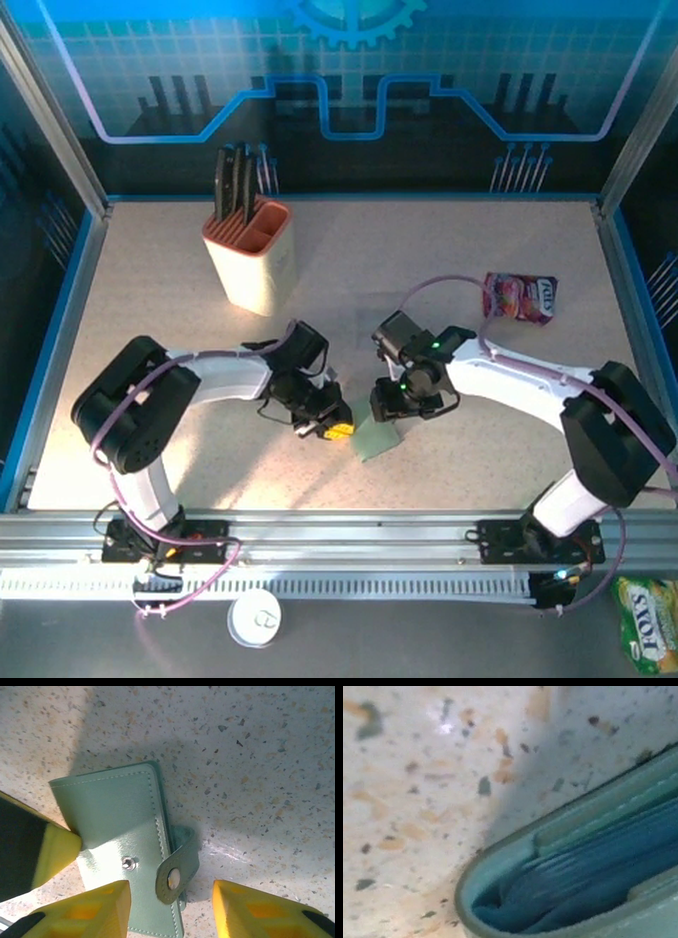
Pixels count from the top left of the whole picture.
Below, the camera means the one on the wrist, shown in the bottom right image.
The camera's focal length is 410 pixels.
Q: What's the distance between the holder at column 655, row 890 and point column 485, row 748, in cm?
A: It's about 3 centimetres.
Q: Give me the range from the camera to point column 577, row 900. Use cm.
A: Roughly 6 centimetres from the viewpoint.
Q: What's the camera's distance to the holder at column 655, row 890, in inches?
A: About 2 inches from the camera.
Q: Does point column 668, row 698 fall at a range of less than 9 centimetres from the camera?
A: yes
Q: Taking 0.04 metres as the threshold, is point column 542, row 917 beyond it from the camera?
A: yes
